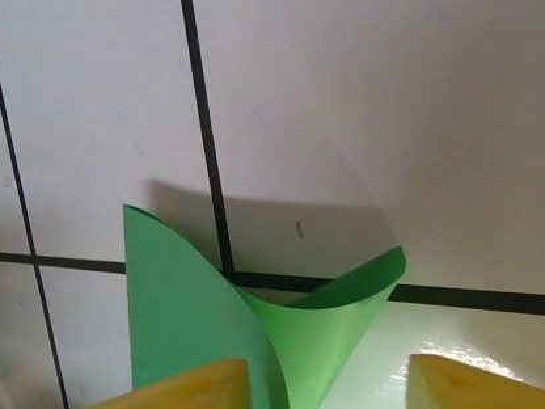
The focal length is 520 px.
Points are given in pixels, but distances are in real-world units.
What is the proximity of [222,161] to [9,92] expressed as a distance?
10.0 cm

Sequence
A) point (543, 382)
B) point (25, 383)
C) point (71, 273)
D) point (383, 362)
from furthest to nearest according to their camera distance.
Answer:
point (25, 383) > point (71, 273) > point (383, 362) > point (543, 382)

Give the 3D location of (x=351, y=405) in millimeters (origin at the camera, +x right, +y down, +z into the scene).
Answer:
(19, 47, 122)

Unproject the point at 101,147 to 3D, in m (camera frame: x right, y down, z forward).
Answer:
(-0.051, -0.017, 0.160)

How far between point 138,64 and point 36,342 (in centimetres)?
13.0

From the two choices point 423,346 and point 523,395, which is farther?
point 423,346

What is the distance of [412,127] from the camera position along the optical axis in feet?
0.322

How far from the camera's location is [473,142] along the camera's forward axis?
0.091 meters

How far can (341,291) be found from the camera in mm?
115

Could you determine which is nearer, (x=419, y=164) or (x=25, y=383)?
(x=419, y=164)

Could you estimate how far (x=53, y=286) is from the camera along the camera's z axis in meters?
0.196

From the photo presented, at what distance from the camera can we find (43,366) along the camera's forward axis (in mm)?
214

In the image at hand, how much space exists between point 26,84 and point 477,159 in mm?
151

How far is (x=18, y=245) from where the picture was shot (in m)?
0.206

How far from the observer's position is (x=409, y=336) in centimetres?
10.8

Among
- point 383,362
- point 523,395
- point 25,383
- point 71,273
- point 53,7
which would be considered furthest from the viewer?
point 25,383

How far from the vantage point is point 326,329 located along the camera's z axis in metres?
0.109

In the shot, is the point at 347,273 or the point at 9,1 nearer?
the point at 347,273

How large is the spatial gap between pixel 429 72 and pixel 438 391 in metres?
0.056

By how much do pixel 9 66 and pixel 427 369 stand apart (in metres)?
0.170

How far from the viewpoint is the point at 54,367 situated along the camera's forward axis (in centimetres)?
20.9

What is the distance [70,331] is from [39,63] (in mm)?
95

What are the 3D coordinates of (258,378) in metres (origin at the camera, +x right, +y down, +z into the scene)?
(-0.003, 0.036, 0.110)
